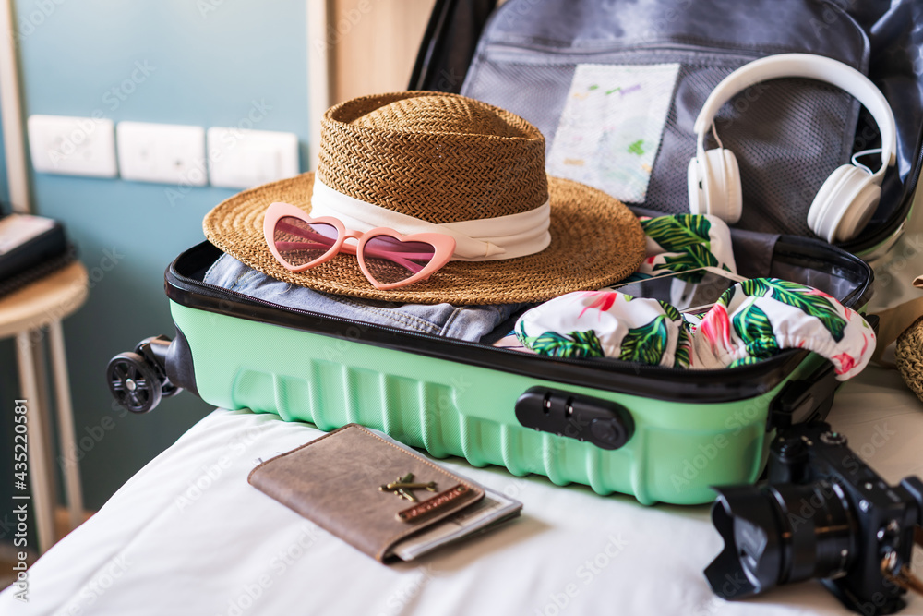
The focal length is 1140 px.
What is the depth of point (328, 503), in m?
0.755
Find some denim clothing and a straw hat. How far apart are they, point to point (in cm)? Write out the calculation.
Denim clothing: at (363, 309), depth ≈ 83.4 cm
Straw hat: at (443, 195), depth ≈ 86.2 cm
Offset in the image plane ≈ 10.4 cm
Depth offset = 86.2 - 83.4 = 2.8 cm
Total distance = √(offset in the image plane² + depth offset²) = √(10.4² + 2.8²) = 10.8 cm
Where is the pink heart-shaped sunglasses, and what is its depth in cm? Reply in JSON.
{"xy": [368, 247], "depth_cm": 85.6}
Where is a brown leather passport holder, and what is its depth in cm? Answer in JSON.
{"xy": [356, 492], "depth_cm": 76.4}
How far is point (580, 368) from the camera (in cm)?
74.8
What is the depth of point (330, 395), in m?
0.844
